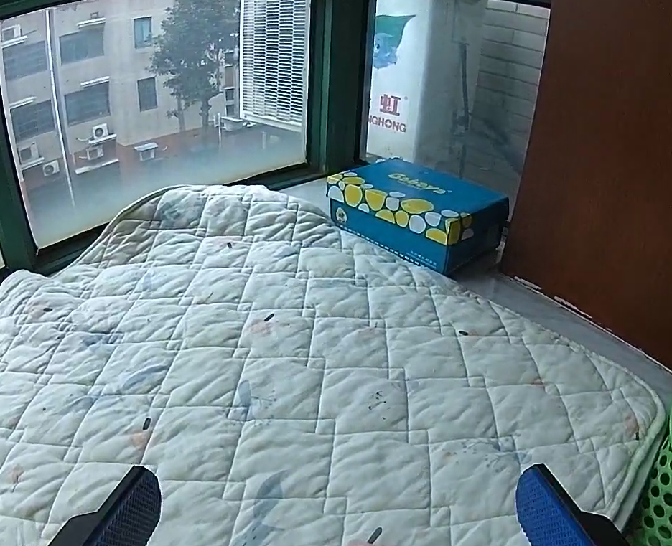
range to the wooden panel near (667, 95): 13.6 in
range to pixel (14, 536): 9.2 in
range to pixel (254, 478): 12.2 in
